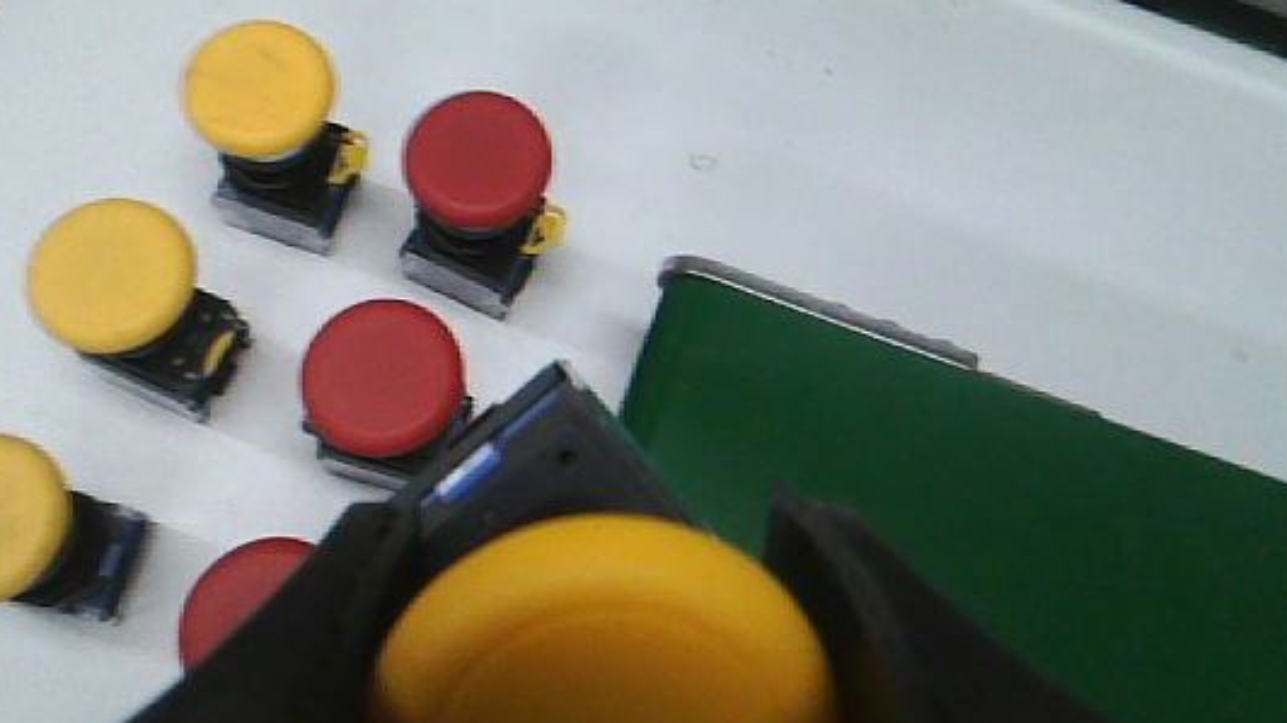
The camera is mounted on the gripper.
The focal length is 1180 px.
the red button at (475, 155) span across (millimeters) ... 36
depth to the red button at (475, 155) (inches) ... 11.6
